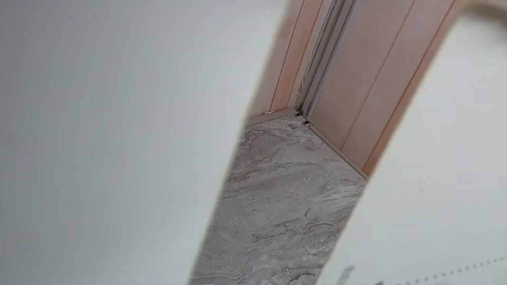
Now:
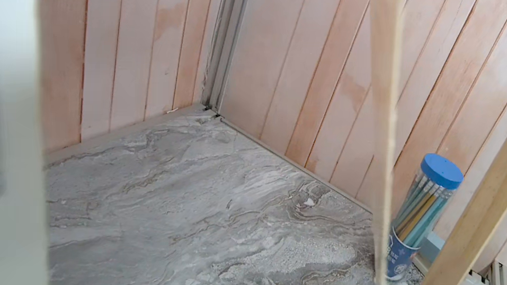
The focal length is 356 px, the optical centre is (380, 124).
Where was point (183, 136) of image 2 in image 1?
[275, 139]
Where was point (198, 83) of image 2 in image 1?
[295, 90]
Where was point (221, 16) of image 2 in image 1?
[324, 31]
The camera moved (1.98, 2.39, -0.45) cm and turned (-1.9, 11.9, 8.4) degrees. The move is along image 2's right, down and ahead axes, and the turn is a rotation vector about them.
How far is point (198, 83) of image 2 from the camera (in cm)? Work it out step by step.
Same point in image 1: (295, 90)
Lens distortion: small
Without the rotation = (295, 90) rotated by (1.9, -11.9, -8.4) degrees = (206, 94)
Shift in y = 94 - 83 = 11 px
Pixels from centre = 94 - 124 = -30 px
Depth = (focal length * move down - pixels from centre * move ahead) / shift = (356 * 2.39 - (-30) * (-0.45)) / 11 = (850.84 - 13.5) / 11 = 837.34 / 11 = 76.1 cm
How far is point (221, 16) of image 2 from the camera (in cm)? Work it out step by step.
Same point in image 1: (324, 31)
Lens distortion: small, but non-square pixels can throw off triangulation
Estimated depth ≈ 73.0 cm
